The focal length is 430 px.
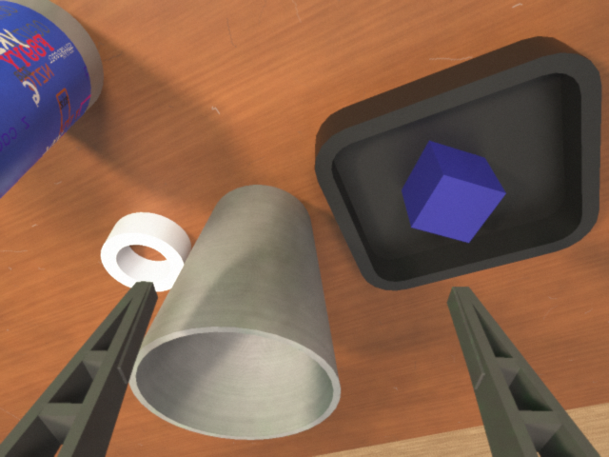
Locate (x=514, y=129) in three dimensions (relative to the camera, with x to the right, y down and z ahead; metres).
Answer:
(0.104, -0.049, 0.212)

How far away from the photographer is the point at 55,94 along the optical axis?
163 millimetres

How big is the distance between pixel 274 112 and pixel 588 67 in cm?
13.6

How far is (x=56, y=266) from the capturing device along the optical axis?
28.5cm

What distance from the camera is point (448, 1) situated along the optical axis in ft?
0.587

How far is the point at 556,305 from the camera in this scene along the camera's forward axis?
29.9 cm

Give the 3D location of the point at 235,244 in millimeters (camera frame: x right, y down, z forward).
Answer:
(-31, 7, 191)

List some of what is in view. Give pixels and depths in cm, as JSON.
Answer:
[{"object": "cup", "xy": [246, 294], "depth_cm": 16.3}, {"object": "cube", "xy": [451, 192], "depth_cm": 19.8}, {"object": "tray", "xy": [498, 128], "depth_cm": 21.2}]

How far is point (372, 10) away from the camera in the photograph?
7.16 inches

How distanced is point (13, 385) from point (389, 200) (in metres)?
0.377

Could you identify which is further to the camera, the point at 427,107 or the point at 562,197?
the point at 562,197

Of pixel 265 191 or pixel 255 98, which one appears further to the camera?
pixel 265 191

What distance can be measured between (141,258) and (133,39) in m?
0.138

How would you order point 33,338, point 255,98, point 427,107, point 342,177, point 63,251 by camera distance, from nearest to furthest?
1. point 427,107
2. point 255,98
3. point 342,177
4. point 63,251
5. point 33,338

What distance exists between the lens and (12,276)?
11.53 inches

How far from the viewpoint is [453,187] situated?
19.6 cm

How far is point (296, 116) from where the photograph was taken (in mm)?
213

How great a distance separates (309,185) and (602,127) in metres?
0.151
